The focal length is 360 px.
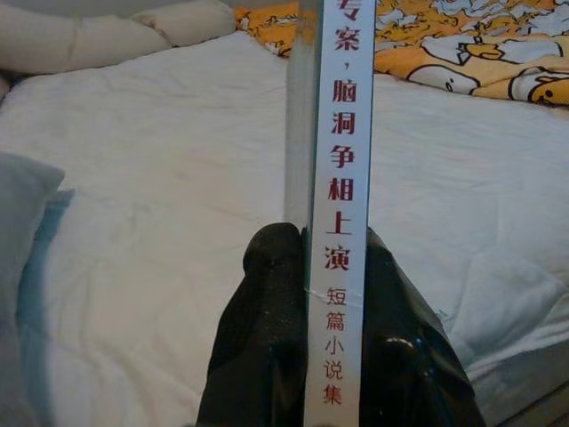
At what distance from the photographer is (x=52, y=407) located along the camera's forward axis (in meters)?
0.287

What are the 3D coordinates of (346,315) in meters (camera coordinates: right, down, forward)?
(0.010, 0.017, 0.062)

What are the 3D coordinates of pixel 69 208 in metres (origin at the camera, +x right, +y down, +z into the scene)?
(-0.298, -0.012, 0.492)

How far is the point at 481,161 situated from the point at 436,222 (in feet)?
0.500

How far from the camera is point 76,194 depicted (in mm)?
521

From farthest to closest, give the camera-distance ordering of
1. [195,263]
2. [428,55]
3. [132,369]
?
[428,55], [195,263], [132,369]

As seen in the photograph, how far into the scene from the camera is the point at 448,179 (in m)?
0.473

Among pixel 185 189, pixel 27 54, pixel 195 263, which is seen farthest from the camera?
pixel 27 54

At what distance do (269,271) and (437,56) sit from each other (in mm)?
766

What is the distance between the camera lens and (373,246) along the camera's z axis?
0.248 feet

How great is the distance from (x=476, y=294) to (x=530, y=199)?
16.5cm

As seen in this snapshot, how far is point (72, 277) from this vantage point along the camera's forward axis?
38.6 cm

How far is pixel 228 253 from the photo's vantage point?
39.7 cm

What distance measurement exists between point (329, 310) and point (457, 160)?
1.667 feet

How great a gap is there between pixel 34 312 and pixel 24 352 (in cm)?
4.5

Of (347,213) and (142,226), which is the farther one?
(142,226)

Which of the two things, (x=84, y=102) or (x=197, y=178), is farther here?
(x=84, y=102)

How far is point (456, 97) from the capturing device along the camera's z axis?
65.3 cm

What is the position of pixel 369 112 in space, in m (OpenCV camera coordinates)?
(0.015, -0.019, 0.066)

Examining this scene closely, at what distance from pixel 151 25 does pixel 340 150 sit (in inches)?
49.45

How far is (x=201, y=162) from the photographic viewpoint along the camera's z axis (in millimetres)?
564

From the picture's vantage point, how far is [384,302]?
62mm

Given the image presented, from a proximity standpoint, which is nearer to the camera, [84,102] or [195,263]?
[195,263]
